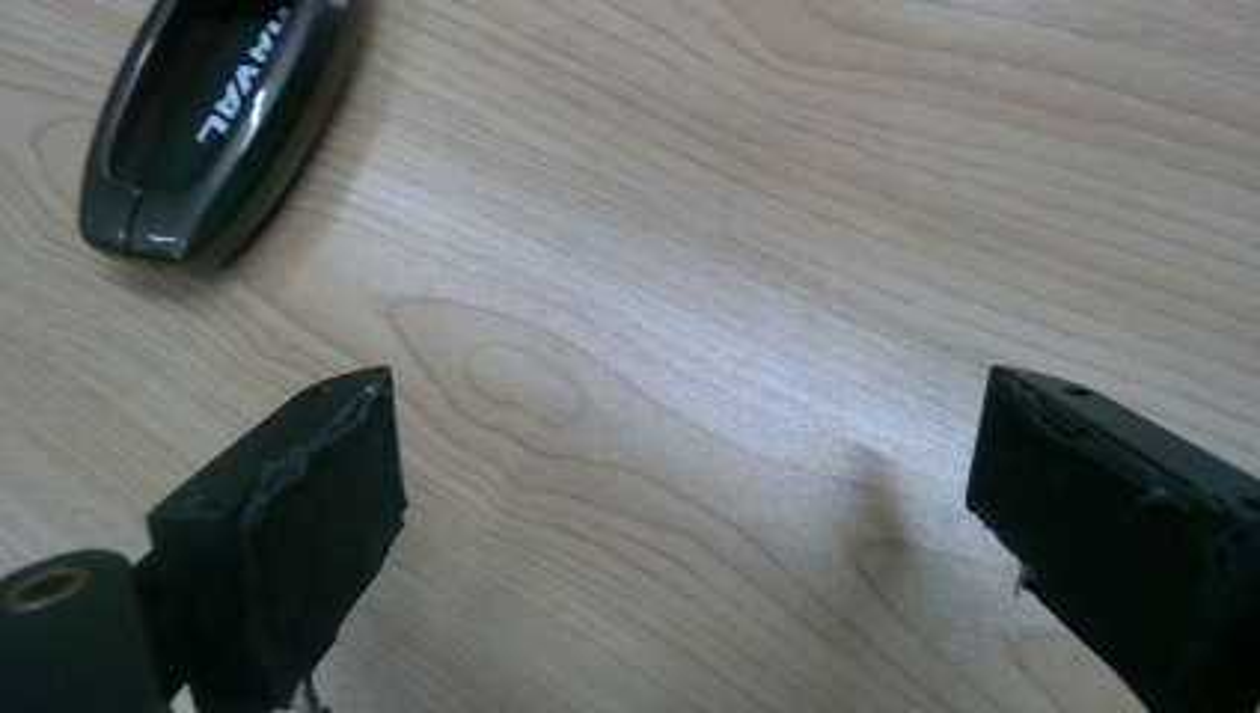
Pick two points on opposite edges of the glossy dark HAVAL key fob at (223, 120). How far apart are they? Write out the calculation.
True size: about 4.0 cm
Endpoints: (119, 73), (300, 156)
Size in the image = sqrt((300 - 119)^2 + (156 - 73)^2) = 199 px
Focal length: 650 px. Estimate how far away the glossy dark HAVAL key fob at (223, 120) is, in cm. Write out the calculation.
Depth = focal length * true size / size in the image = 650 * 4.0 / 199 = 13.1 cm
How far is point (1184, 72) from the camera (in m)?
0.144
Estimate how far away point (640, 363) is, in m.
0.126
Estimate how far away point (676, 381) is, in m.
0.125
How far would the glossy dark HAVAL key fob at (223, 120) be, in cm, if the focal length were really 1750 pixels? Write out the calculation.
Depth = focal length * true size / size in the image = 1750 * 4.0 / 199 = 35.2 cm
